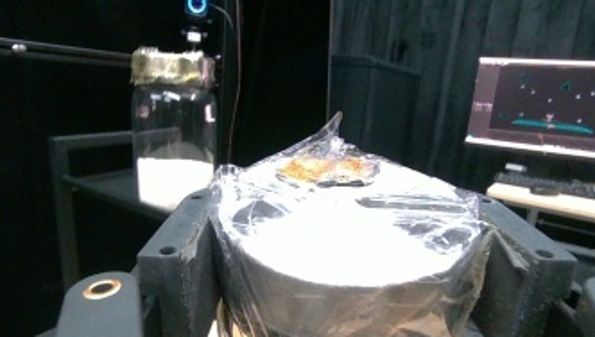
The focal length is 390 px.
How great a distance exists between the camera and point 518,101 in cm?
164.4

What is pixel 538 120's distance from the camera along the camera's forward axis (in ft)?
5.29

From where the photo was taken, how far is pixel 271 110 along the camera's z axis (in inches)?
58.96

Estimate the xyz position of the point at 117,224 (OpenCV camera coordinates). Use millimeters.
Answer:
(-614, 194, 1328)

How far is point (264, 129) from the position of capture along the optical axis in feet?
4.99

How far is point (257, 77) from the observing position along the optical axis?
1461 mm

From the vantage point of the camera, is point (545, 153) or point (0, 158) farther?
point (545, 153)

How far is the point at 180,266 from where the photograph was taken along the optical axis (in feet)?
0.23

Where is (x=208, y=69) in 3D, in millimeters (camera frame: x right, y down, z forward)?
(-60, -67, 268)

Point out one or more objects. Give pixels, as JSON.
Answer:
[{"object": "jar", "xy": [344, 241]}]

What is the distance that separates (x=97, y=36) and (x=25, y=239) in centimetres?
60.6

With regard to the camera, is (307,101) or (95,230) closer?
(95,230)

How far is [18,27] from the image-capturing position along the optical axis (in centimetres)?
99.5

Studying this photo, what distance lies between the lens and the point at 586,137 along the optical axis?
152.7cm

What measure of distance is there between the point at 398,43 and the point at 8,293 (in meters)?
1.99

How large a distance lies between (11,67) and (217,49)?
624 mm

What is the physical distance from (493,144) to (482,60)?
37.1 cm

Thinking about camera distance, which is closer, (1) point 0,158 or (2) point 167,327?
(2) point 167,327
